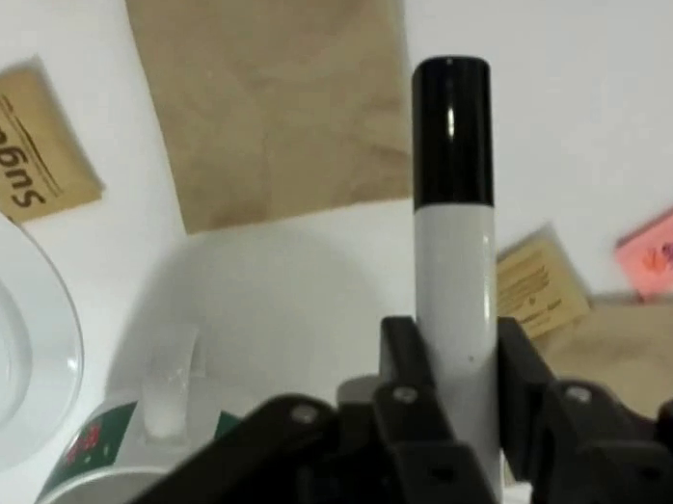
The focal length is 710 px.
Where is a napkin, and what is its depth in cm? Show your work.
Position in the image: (275, 82)
Edges: (148, 86), (404, 54)
Size in pixels = √((404 - 148)² + (86 - 54)²) = 258 px
Actual size ≈ 10.4 cm
Distance from the camera = focal length · actual size / size in pixels = 710 · 10.4 / 258 = 28.6 cm
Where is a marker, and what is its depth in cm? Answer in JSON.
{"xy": [455, 262], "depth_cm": 15.2}
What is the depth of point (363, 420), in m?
0.128
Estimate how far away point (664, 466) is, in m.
0.099
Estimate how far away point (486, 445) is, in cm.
14.8
